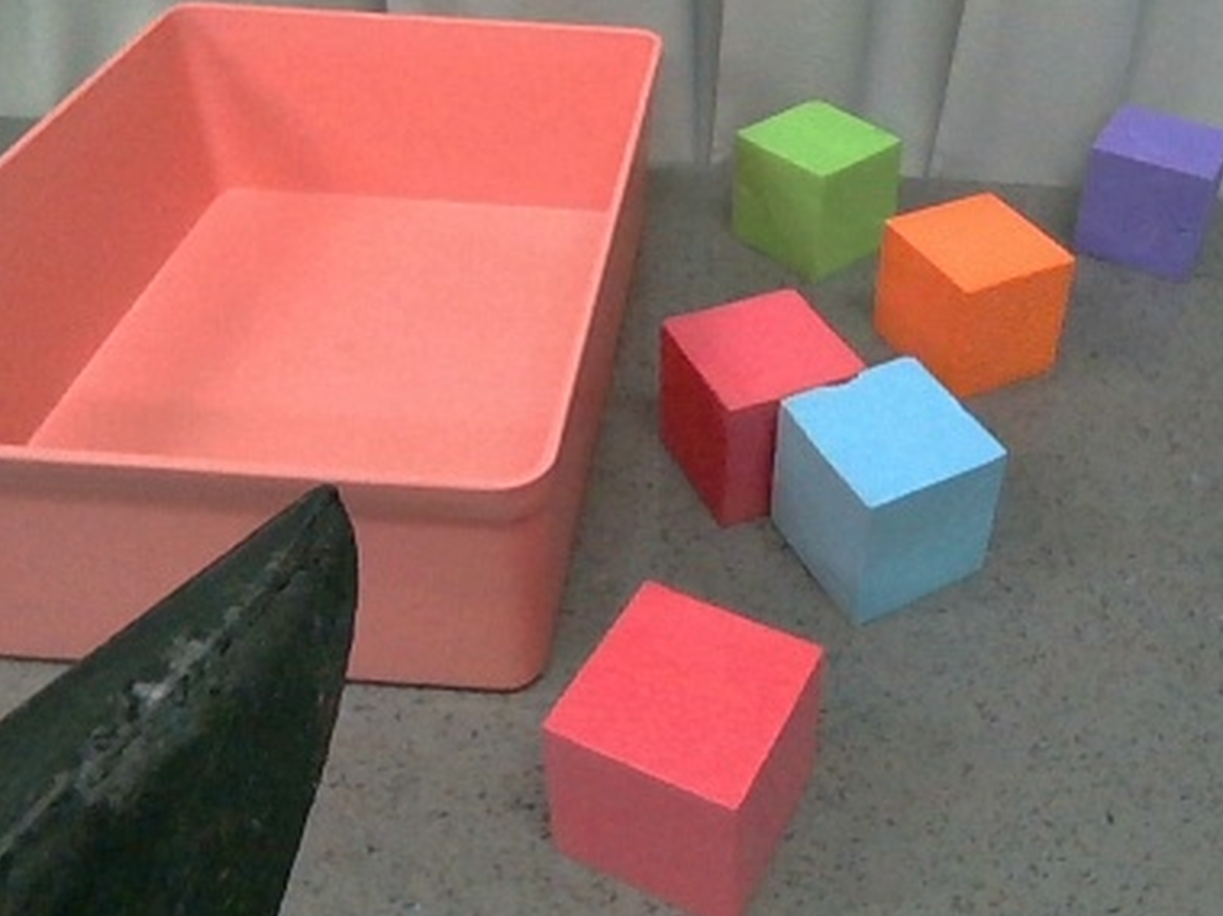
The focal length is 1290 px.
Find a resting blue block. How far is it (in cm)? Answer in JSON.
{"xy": [885, 469], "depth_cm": 43.0}
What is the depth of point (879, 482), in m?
0.426
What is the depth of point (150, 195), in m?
0.592
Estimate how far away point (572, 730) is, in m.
0.340
